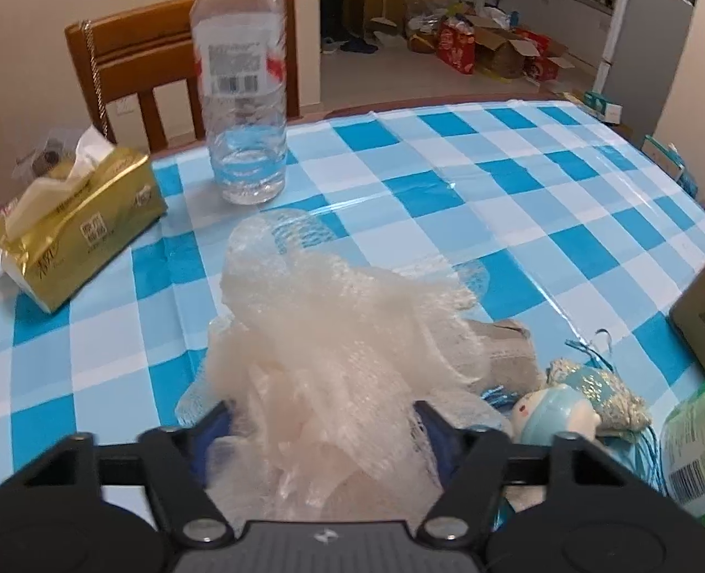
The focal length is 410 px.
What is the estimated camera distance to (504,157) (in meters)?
0.419

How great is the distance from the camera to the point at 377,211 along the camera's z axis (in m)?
0.337

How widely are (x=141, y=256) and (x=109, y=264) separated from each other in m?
0.028

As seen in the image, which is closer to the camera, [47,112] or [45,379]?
[45,379]

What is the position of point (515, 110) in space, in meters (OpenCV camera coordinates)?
(0.232, -0.250, 0.515)

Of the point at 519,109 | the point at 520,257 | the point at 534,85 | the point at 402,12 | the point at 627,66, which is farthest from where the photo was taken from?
the point at 402,12

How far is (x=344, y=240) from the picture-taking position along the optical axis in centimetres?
31.3

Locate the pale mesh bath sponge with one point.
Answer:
(330, 338)

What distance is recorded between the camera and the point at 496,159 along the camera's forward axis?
412 mm

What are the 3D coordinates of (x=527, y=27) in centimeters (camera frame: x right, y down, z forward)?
(198.3, -289.2, 362.9)

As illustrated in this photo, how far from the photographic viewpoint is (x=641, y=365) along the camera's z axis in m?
0.252

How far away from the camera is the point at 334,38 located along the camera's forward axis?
3053 millimetres

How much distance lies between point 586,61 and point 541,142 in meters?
4.143

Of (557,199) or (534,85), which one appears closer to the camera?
(557,199)

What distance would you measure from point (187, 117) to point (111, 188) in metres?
1.770

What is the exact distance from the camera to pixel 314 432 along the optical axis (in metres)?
0.122

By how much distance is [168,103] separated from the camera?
1643 mm

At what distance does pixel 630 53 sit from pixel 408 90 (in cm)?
139.4
